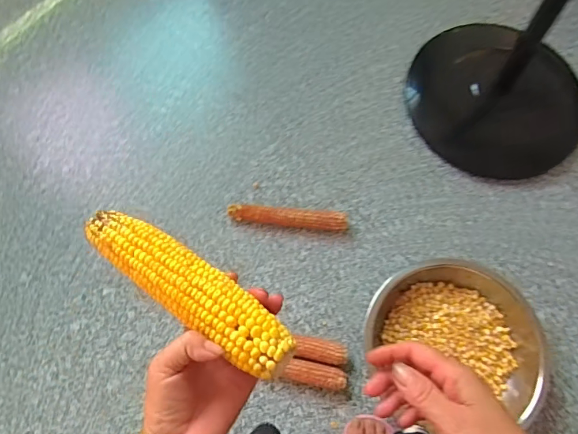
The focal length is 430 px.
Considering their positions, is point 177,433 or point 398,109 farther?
point 398,109

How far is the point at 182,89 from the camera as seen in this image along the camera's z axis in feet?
2.990

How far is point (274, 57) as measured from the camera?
0.934m

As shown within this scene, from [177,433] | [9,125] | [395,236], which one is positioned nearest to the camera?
[177,433]

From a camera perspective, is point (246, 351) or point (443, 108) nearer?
point (246, 351)

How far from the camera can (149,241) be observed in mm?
339

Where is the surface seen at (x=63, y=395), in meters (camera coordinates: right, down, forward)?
(-0.372, 0.293, 0.700)

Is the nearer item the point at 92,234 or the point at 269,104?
the point at 92,234

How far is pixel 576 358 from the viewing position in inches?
28.74

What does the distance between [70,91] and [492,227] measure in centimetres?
90.7

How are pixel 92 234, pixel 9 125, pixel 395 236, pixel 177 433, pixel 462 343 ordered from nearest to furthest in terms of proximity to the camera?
pixel 177 433, pixel 92 234, pixel 462 343, pixel 395 236, pixel 9 125

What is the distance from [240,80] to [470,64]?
1.638 feet

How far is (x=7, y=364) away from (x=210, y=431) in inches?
23.04

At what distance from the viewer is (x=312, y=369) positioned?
68.6 cm

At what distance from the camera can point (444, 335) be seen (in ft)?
2.327

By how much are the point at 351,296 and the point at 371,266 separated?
0.067 m

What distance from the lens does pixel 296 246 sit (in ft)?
2.595

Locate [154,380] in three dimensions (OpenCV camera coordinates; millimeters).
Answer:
(-97, 118, 308)

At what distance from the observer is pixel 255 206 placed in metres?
0.786

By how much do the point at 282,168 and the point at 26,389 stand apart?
0.586 metres

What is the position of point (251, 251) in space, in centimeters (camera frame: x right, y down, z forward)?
(-6.9, 6.3, 78.5)

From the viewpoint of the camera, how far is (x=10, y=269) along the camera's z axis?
30.37 inches

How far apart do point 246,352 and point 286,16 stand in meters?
0.866
